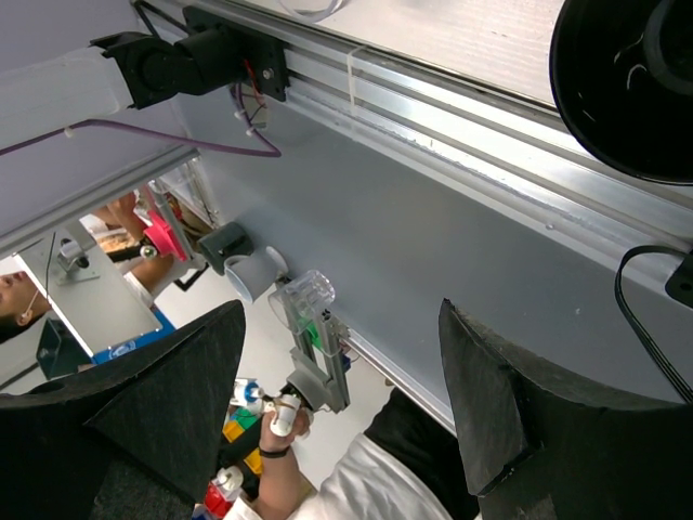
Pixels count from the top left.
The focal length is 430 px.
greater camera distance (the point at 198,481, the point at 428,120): The point at 428,120
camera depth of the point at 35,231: 71.5 centimeters
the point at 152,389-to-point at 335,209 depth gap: 49.2 centimeters
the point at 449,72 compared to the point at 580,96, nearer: The point at 580,96
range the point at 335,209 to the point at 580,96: 38.9 centimeters
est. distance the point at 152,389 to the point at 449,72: 31.4 centimeters
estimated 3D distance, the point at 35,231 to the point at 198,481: 79.5 centimeters
